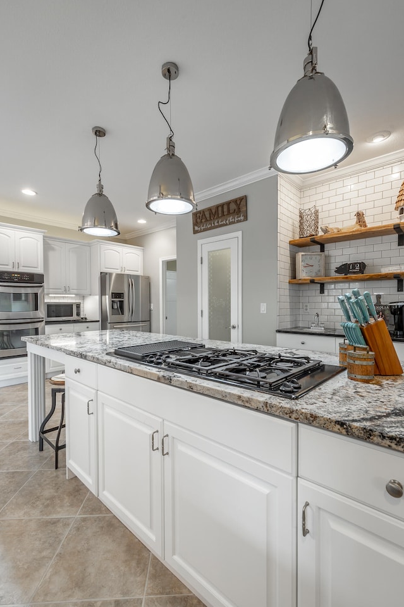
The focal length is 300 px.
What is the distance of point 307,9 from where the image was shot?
5.28ft

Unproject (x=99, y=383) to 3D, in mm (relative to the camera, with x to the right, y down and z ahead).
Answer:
(-571, 444, 1692)

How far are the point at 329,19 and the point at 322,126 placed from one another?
3.55 ft

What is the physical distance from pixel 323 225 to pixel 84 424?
3276 mm

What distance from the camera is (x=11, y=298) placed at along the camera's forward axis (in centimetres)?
446

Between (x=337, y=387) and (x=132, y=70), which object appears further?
(x=132, y=70)

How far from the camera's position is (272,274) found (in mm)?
3479

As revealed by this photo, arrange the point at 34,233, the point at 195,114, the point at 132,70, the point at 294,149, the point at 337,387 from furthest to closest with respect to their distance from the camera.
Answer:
the point at 34,233
the point at 195,114
the point at 132,70
the point at 294,149
the point at 337,387

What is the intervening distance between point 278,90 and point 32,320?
4.41 m

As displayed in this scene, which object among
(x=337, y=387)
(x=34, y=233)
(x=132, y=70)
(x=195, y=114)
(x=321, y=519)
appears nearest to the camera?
(x=321, y=519)

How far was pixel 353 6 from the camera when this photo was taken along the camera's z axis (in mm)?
1596

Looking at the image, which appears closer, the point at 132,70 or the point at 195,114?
the point at 132,70

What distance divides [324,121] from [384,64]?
1.44m

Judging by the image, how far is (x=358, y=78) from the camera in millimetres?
2107

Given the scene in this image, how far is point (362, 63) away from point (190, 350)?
7.06 ft

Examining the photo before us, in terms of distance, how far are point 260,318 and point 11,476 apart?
8.88 ft

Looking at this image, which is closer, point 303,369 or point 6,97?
point 303,369

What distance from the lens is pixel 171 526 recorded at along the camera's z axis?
1.28 meters

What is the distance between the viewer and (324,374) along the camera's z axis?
3.98 feet

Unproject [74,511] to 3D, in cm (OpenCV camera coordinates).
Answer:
(-77, 125, 183)

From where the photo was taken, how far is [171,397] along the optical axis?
125 centimetres

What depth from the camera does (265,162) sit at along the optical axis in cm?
332

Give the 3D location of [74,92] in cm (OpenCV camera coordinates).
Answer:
(-93, -155, 222)
